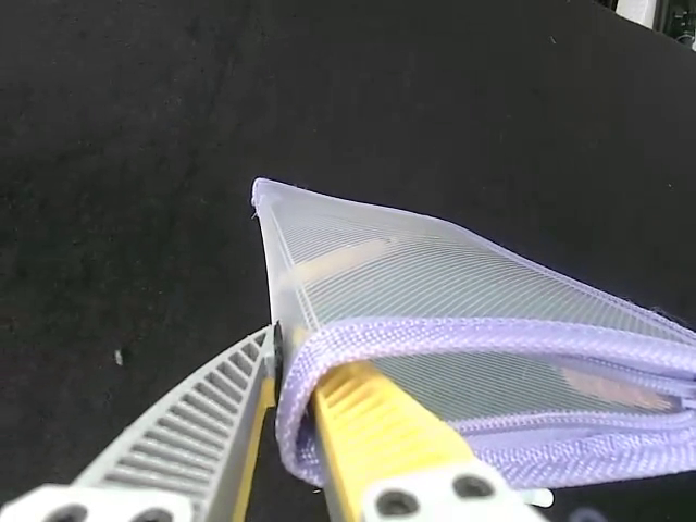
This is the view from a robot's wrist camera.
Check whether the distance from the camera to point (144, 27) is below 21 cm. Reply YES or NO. NO
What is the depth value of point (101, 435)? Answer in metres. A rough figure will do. 0.24 m
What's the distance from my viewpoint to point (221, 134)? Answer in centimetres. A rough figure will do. 28 cm
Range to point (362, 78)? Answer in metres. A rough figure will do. 0.30 m
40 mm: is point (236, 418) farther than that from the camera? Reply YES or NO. YES
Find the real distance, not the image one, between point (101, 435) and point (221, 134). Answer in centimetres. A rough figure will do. 17 cm
